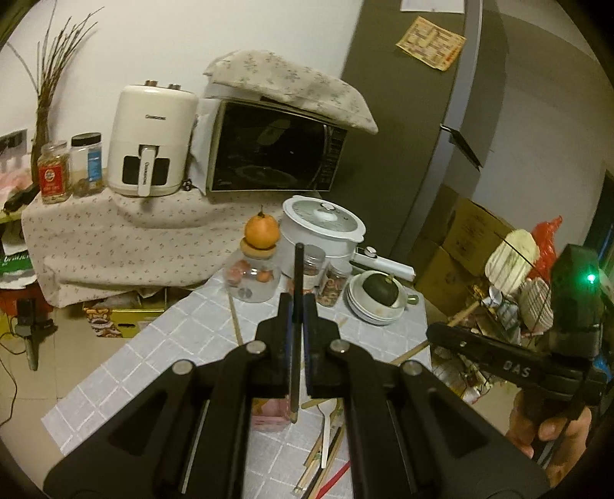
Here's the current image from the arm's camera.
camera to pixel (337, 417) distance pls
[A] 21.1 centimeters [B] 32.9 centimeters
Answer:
[B]
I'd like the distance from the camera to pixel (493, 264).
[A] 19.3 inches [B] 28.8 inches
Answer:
[A]
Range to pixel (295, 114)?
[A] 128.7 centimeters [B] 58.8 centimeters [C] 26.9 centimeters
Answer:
[B]
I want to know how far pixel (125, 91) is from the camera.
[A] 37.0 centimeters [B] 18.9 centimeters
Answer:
[A]
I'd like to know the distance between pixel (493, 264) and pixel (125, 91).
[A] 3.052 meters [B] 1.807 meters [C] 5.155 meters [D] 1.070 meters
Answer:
[D]
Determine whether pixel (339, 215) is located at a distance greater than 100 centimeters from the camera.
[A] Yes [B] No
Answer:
[B]
